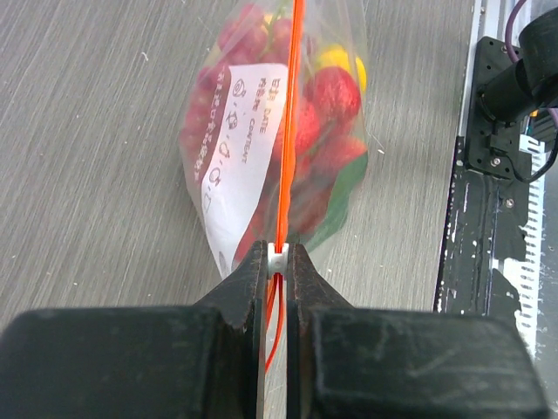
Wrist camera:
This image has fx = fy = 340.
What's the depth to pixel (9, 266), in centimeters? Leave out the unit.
32.3

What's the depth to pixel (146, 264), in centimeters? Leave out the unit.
34.5

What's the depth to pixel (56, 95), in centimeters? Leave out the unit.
36.4

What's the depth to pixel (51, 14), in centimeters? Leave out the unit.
38.2

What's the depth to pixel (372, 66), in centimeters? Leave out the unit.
44.2

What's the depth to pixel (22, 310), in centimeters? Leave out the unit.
31.7

